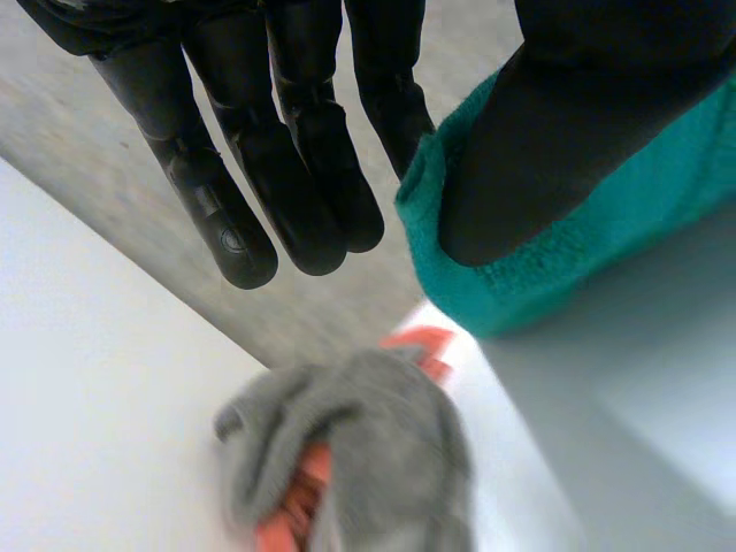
How far back from the lens is the spot at (457, 344)?
1. 19.8 inches 2. 86.6 inches 3. 41.4 inches
Answer: 1
Depth of the spot at (153, 512) from the viewer?
1. 39.4 inches 2. 7.6 inches 3. 22.8 inches 4. 13.2 inches
Answer: 4
Quick one: depth of the spot at (388, 231)?
1. 26.6 inches 2. 39.7 inches
Answer: 1
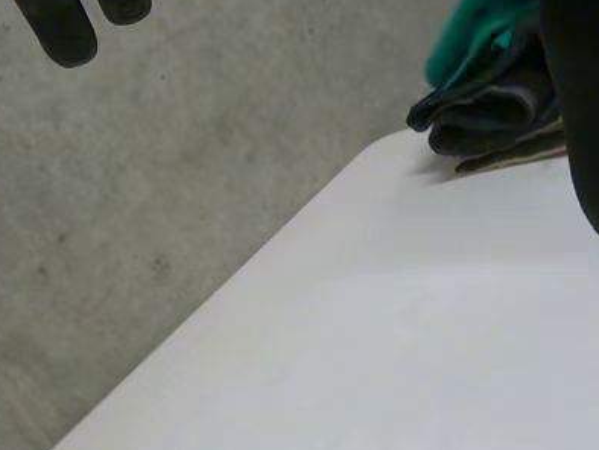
How far back from the lens is the spot at (462, 259)?
1. 19.7 inches 2. 9.6 inches
Answer: 1
Depth of the spot at (20, 414) from the viewer?
1. 33.5 inches 2. 23.9 inches
Answer: 2
Quick one: depth of the spot at (105, 288)?
1. 12.5 inches 2. 26.6 inches
Answer: 2
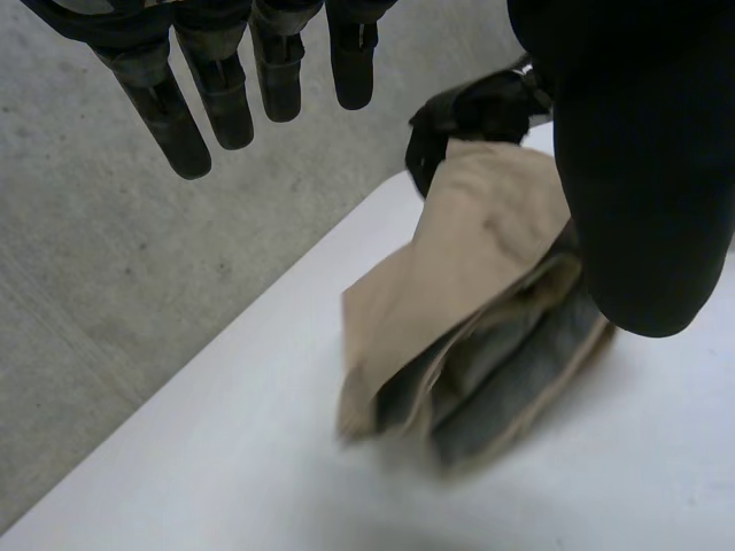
How far back from the lens is the spot at (473, 40)?
1. 49.4 inches 2. 24.6 inches 3. 12.3 inches 4. 6.1 inches
Answer: 1
Depth of the spot at (360, 207) from the viewer?
1. 34.9 inches 2. 71.3 inches
Answer: 1
Quick one: depth of the spot at (402, 91)?
1. 56.7 inches 2. 79.3 inches 3. 111.1 inches 4. 40.5 inches
Answer: 4
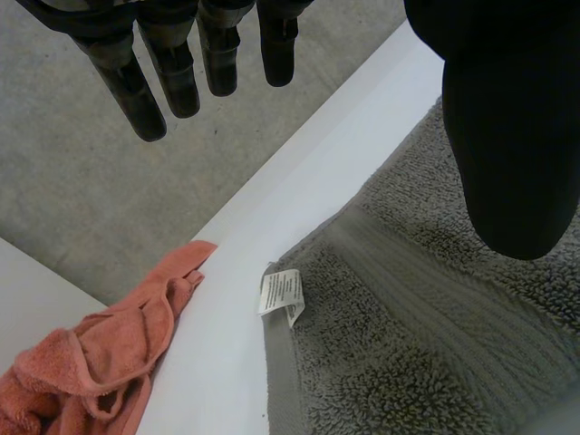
How far back from the lens is the spot at (257, 275)?
1. 6.7 inches 2. 13.0 inches 3. 1.8 inches 4. 3.5 inches
Answer: 2
Depth of the spot at (267, 260) from the viewer?
1. 24.2 inches 2. 4.1 inches 3. 13.3 inches 4. 7.4 inches
Answer: 3
Quick one: depth of the spot at (8, 333)?
1. 16.7 inches 2. 74.7 inches 3. 7.9 inches 4. 35.3 inches
Answer: 1
